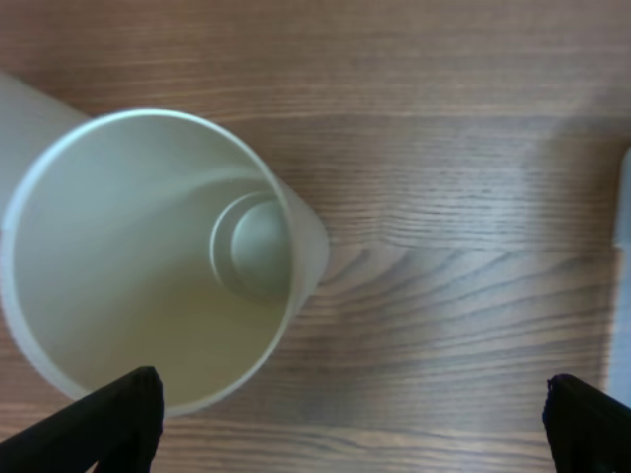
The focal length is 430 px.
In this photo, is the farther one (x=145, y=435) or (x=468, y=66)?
(x=468, y=66)

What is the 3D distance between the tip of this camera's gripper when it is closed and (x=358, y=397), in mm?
205

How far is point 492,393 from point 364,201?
15.2 centimetres

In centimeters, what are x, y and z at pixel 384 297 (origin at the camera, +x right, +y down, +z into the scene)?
(4.6, 4.1, 28.2)

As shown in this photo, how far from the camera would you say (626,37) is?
256mm

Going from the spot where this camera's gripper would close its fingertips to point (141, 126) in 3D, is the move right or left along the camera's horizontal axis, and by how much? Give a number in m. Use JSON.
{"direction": "left", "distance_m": 0.064}

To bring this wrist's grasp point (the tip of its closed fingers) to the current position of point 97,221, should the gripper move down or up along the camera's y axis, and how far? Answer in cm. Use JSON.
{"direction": "up", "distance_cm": 4.0}

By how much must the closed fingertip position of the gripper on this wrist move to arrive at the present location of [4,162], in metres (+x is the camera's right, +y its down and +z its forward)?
(-0.141, -0.066, 0.101)

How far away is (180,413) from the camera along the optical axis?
0.127 m

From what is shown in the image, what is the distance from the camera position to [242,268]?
29.8 cm

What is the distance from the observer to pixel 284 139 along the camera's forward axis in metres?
0.295

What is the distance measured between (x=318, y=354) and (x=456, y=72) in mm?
209

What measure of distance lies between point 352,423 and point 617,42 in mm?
305

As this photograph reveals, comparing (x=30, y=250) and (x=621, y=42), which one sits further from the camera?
(x=621, y=42)

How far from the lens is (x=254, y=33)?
0.299 m

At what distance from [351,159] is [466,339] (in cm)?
14.2

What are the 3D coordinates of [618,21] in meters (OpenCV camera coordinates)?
(0.196, -0.140, 0.257)

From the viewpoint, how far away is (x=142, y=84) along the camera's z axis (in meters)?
0.313

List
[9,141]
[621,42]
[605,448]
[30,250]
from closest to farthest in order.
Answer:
[605,448] → [30,250] → [9,141] → [621,42]

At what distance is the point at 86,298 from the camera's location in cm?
16.1

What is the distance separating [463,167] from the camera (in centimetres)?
27.4

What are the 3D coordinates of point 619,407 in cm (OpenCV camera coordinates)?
(5.4, 3.1, 7.0)

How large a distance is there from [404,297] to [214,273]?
4.83 inches

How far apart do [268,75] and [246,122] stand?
3.6 cm

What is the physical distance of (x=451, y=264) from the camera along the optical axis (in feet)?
0.901

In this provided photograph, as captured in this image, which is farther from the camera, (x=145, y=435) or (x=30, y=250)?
(x=30, y=250)

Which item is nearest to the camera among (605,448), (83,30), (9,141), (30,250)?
(605,448)
